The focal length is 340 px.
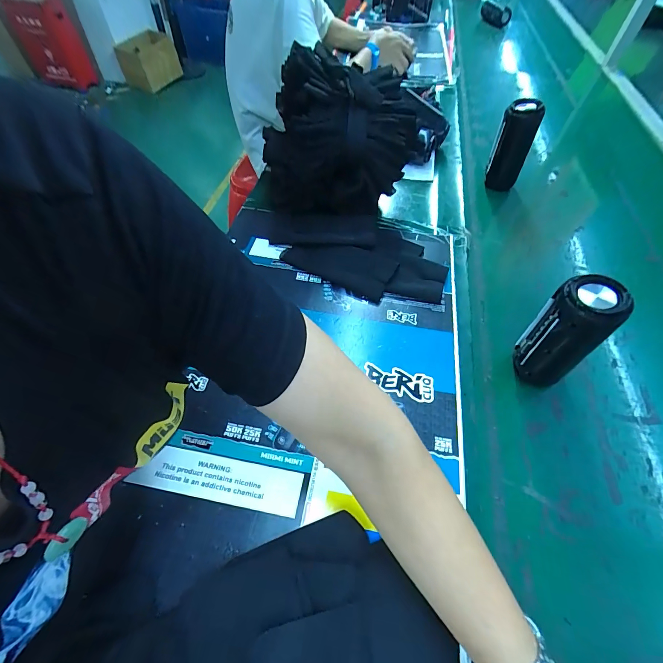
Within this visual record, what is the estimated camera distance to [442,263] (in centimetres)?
51.6

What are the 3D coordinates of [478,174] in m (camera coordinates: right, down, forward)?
(0.304, -0.326, 0.699)

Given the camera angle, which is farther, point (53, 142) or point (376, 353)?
point (376, 353)

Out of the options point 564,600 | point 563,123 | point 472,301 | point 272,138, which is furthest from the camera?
point 563,123

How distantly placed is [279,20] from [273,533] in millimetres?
918

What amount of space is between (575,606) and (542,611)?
0.103 ft

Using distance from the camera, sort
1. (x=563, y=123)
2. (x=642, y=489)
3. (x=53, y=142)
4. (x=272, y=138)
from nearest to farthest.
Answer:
(x=53, y=142)
(x=642, y=489)
(x=272, y=138)
(x=563, y=123)

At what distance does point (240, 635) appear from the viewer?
24.4 cm

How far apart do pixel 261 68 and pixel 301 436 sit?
822 mm

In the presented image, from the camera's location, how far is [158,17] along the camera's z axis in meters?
1.82

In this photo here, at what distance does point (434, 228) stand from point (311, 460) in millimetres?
431

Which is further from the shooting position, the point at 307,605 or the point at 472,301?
the point at 472,301

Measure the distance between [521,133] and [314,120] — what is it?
37.1cm

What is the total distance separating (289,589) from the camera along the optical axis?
26.6 centimetres

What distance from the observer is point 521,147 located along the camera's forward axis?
594 millimetres

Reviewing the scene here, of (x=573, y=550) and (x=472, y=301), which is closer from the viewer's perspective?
(x=573, y=550)

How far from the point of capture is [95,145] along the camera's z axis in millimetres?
150

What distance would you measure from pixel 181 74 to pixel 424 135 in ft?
5.78

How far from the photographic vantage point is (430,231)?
574mm

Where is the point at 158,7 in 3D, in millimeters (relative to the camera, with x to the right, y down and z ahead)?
(-898, -1685, 1753)

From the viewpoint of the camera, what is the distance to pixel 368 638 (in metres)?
0.25

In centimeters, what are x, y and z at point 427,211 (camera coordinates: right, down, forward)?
(17.4, -21.6, 60.9)

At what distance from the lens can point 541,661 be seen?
0.22 m
